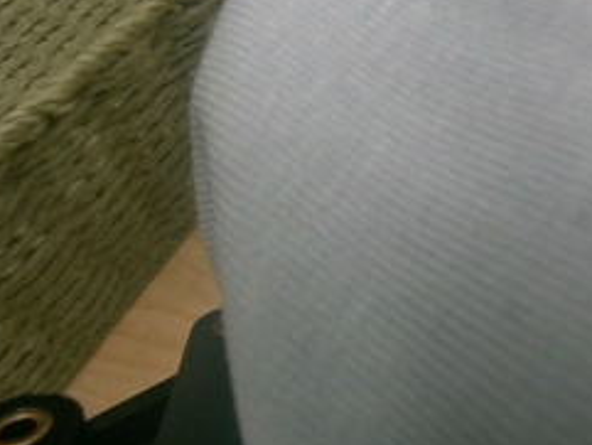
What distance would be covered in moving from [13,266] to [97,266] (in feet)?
0.13

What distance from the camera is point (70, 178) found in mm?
157

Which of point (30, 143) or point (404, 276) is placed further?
point (30, 143)

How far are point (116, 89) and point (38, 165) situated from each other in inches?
1.11

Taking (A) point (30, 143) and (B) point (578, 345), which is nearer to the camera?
(B) point (578, 345)

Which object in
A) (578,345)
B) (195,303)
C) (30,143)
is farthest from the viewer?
(195,303)

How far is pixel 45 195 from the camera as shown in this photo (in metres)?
0.15

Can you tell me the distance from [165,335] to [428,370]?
19.5 cm

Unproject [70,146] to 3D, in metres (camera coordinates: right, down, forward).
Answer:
(-0.058, -0.020, 0.149)

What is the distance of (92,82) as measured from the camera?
0.14m

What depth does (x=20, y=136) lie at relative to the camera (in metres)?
0.13

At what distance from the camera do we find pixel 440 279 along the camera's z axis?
0.05 meters

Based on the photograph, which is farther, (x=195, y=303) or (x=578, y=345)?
(x=195, y=303)

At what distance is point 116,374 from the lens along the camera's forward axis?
22.4 centimetres

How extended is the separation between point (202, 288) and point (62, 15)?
17.6 centimetres

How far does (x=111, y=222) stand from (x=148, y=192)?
0.02 meters

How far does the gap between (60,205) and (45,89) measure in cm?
3.7

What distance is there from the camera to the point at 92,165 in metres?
0.16

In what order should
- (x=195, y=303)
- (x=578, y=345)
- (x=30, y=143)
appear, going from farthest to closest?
1. (x=195, y=303)
2. (x=30, y=143)
3. (x=578, y=345)

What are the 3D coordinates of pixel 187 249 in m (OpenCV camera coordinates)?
(-0.046, 0.012, 0.247)

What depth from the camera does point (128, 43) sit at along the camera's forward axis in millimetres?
146

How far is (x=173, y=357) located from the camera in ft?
0.74

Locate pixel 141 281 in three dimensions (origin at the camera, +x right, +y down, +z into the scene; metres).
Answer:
(-0.062, 0.024, 0.232)
